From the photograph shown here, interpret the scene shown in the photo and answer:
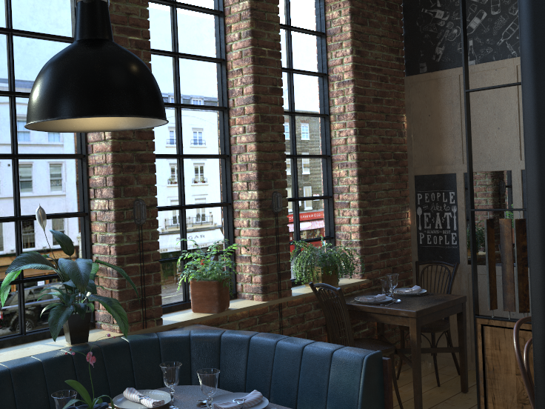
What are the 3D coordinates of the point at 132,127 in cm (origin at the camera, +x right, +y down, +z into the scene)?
(-56, -31, 258)

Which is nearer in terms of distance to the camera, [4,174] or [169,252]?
[4,174]

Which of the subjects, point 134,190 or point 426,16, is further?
point 426,16

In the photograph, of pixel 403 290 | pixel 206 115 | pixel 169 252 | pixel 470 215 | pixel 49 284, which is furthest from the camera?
pixel 403 290

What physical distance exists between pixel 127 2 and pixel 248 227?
1738 mm

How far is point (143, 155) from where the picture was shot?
12.3ft

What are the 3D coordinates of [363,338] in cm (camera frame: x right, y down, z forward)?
(67, 99, 498)

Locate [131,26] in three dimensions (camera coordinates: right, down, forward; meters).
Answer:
(-0.81, -1.03, 3.69)

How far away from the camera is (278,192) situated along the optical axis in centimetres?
461

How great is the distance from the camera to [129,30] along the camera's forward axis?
3.67 metres

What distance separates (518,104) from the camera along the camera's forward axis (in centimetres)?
541

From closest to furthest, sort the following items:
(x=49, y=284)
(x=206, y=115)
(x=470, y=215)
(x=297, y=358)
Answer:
1. (x=297, y=358)
2. (x=49, y=284)
3. (x=470, y=215)
4. (x=206, y=115)

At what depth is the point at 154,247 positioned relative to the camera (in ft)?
12.4

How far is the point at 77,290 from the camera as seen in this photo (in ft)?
11.4

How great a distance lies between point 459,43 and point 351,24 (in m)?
0.97

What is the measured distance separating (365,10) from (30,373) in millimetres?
4025

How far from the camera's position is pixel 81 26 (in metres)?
2.27

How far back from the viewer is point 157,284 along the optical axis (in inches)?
150

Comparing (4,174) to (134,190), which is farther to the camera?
(134,190)

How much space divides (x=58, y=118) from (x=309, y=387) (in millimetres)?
1818

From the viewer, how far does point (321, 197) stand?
5478 millimetres

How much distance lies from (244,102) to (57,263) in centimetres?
184

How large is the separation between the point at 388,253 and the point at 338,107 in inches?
52.0
